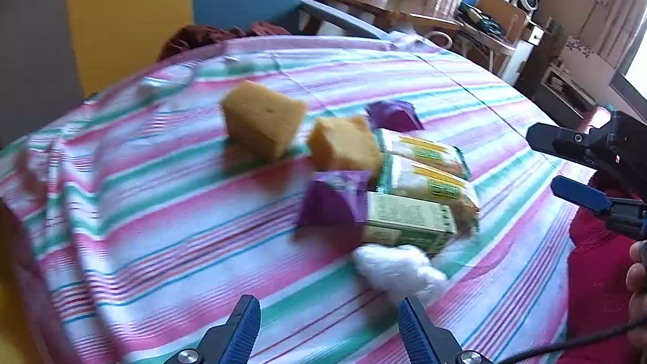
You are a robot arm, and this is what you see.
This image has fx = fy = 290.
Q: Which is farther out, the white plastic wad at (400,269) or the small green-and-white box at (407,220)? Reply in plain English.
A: I think the small green-and-white box.
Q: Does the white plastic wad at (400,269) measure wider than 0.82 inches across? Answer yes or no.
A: yes
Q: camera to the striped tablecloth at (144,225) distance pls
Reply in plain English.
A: Around 8.0 inches.
